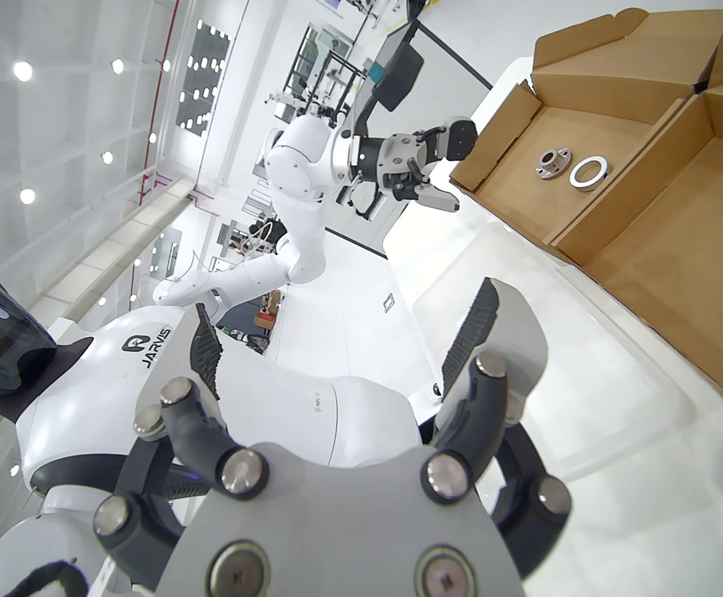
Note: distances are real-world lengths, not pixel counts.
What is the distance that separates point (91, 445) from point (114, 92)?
6.16 m

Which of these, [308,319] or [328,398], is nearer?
[328,398]

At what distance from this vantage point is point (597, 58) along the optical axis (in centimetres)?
39.2

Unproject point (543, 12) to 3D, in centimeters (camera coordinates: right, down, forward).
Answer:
(133.0, -183.9, 157.0)

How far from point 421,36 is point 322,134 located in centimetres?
71.6

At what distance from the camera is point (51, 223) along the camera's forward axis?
395.9cm

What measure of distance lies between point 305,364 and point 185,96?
18.758ft

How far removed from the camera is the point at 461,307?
0.52 meters

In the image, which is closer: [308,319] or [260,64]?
[308,319]

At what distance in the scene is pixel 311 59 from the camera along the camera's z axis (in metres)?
4.78

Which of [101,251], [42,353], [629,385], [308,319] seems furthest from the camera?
[101,251]

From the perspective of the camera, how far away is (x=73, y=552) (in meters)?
0.25

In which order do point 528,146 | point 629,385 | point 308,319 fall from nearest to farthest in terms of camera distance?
point 629,385 < point 528,146 < point 308,319

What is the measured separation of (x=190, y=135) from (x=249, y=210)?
196.9 cm

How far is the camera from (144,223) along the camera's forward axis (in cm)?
522.9

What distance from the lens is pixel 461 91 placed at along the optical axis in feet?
2.87

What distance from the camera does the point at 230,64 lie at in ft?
15.95

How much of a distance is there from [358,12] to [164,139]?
14.860ft

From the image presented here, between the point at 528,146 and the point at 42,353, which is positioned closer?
the point at 42,353

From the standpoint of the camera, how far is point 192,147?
573.3 centimetres

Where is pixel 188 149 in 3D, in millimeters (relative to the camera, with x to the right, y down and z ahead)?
(-3370, -3010, 5748)

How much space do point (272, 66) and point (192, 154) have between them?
248.5 centimetres

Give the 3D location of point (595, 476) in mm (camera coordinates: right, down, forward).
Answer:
(264, 196, 256)
